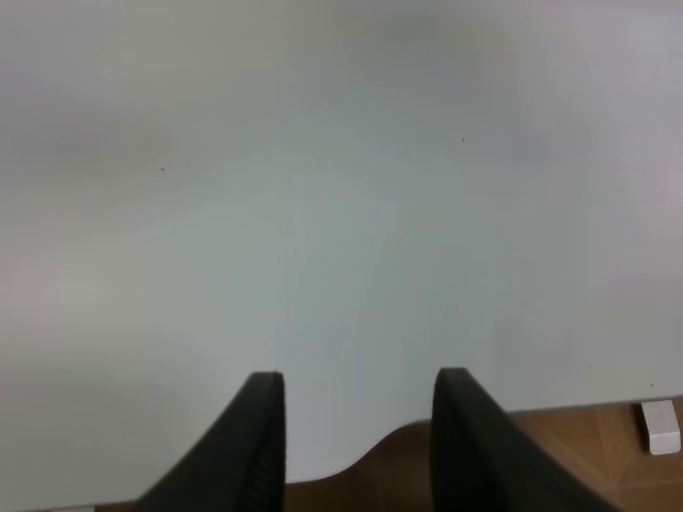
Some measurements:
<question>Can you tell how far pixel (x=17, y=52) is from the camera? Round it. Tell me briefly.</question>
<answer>Maybe 38 cm.</answer>
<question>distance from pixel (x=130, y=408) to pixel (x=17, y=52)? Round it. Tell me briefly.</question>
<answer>Straight line: 22 cm.</answer>
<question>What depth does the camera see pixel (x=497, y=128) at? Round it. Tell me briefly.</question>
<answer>Estimated at 42 cm.</answer>
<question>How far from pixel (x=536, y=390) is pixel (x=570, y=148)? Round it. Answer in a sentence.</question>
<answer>The distance is about 16 cm.</answer>
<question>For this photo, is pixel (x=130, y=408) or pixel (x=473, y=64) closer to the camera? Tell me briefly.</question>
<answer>Pixel (x=130, y=408), by the look of it.</answer>
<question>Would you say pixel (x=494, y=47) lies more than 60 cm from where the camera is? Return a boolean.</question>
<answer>False</answer>
